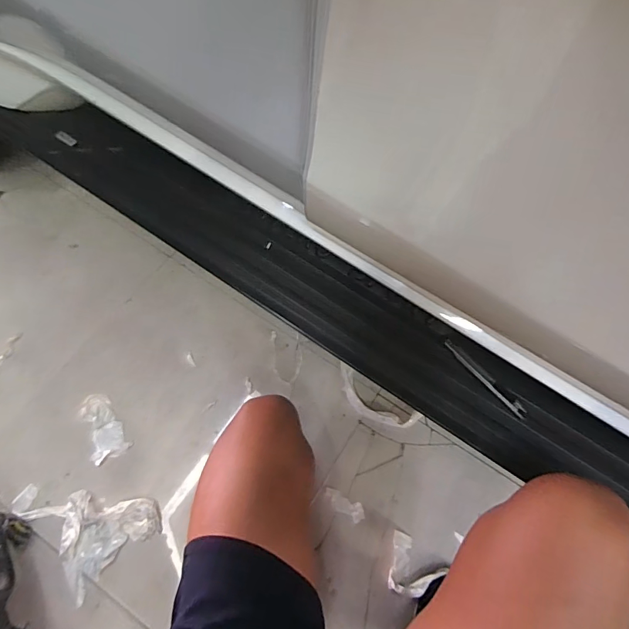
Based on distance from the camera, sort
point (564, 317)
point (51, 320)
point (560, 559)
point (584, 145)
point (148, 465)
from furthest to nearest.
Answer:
point (51, 320)
point (148, 465)
point (560, 559)
point (564, 317)
point (584, 145)

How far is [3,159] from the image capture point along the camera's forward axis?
107.9 centimetres

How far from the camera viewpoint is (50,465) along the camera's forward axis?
33.18 inches

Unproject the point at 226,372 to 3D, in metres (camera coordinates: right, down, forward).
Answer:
(-0.195, 0.130, 0.931)

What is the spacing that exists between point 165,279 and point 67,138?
40.9 cm

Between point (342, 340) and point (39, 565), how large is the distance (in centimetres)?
72.9

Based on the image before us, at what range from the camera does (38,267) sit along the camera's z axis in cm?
103.1

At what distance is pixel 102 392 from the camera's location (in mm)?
896

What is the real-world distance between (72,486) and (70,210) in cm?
67.0

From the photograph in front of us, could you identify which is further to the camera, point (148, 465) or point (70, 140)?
point (148, 465)

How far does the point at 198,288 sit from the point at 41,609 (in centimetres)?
68.4

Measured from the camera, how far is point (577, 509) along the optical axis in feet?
1.315

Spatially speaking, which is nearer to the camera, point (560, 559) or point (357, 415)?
point (560, 559)

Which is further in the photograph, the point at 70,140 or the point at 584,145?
the point at 70,140

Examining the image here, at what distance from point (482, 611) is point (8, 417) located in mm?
936

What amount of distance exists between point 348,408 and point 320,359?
0.413ft

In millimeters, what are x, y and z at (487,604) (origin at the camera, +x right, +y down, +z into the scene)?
(167, 280, 405)

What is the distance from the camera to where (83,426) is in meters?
0.868

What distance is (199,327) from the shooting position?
0.977m

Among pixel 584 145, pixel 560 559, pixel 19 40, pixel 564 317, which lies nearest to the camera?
pixel 584 145

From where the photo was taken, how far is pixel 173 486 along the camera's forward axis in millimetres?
848

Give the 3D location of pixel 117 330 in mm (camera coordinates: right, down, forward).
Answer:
(-463, 36, 982)

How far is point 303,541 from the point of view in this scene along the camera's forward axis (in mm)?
589
